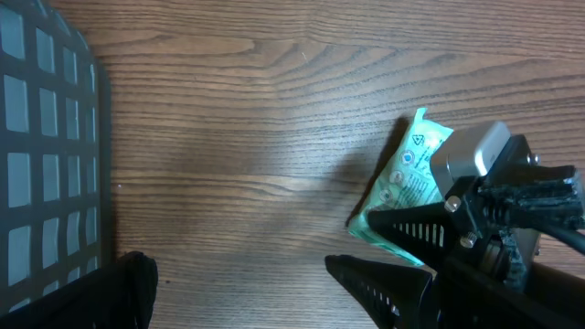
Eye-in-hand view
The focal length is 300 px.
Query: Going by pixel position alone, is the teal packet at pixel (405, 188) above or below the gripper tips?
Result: above
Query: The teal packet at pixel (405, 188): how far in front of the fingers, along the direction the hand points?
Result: 144 mm
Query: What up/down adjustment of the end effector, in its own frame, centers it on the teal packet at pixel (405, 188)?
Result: 54 mm down
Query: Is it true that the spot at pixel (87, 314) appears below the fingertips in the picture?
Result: yes
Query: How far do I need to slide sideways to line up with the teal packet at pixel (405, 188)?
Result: 94 mm to the right
